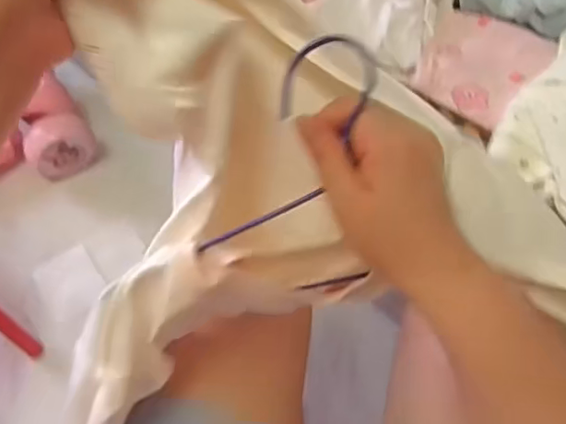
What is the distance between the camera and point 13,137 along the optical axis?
3.328ft

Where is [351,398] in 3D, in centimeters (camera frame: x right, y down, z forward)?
(10.1, 27.0, 86.2)

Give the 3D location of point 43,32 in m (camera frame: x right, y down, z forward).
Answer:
(-0.114, -0.086, 0.277)

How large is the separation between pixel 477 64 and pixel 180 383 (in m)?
0.467

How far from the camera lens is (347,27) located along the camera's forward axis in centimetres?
64.5

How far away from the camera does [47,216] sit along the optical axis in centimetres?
102.5

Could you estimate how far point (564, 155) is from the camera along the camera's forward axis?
0.521m

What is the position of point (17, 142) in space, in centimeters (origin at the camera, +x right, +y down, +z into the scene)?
(-45.8, -12.2, 102.3)

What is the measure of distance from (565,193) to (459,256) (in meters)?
0.283

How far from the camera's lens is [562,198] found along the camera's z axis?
0.522 meters

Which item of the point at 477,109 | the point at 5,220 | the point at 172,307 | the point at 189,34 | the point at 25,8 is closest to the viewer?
the point at 25,8

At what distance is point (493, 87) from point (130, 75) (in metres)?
0.457

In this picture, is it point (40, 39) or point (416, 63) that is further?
point (416, 63)

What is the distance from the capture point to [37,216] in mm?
1020

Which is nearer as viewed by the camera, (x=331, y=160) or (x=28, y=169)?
(x=331, y=160)

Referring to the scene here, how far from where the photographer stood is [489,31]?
671mm

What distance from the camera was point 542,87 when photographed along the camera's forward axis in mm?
567

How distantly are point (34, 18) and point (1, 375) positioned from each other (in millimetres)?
737

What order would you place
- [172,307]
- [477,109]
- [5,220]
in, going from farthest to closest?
[5,220] → [477,109] → [172,307]

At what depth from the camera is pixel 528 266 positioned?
35.5 centimetres

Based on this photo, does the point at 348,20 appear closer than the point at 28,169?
Yes

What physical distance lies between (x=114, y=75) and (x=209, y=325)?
0.208 meters

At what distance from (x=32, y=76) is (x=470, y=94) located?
0.469m
